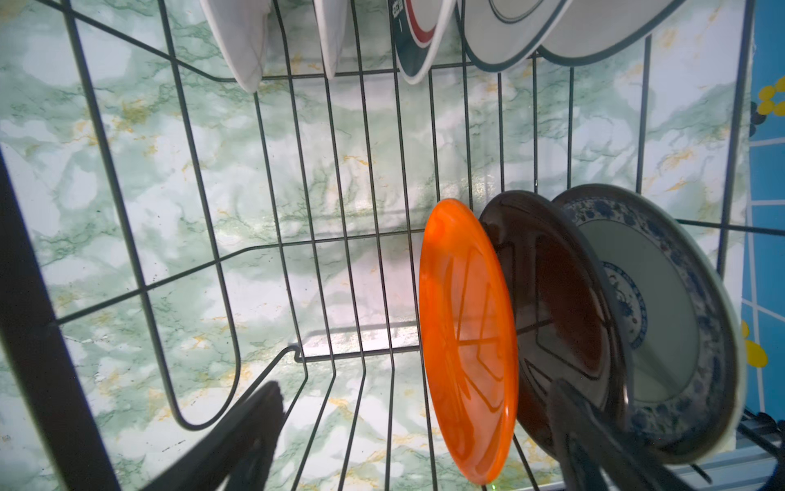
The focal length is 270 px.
[request] Left or right of the gripper: the orange plate at (x=451, y=352)?
[reply] Right.
[request] What's the forward offset of the orange plate at (x=451, y=352) from the fingertips along the tool axis? Round it. Write numbers in words.
[reply] Seven centimetres.
